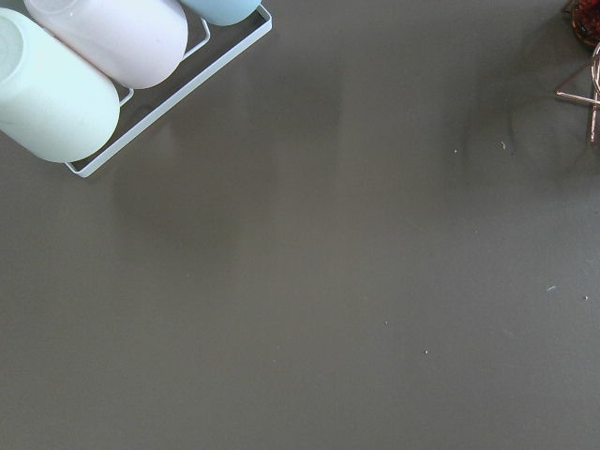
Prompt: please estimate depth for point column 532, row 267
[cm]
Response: about 39.1 centimeters

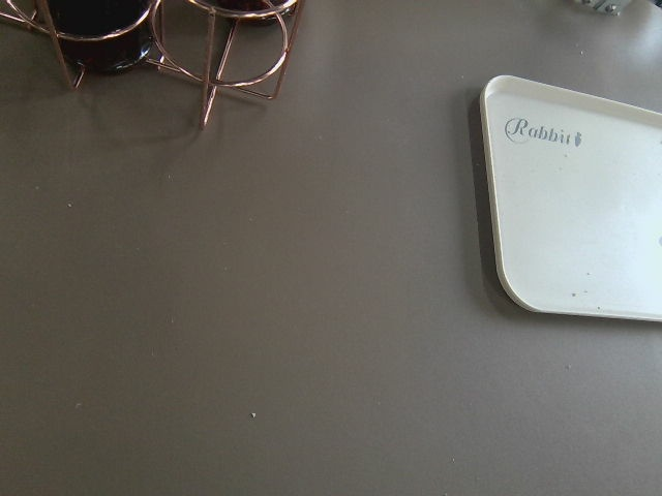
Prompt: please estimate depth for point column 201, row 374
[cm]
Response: about 29.8 centimeters

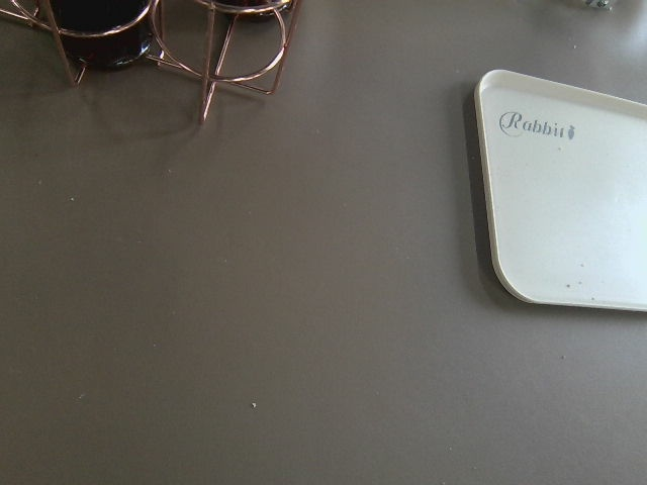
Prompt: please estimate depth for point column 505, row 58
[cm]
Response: about 46.3 centimeters

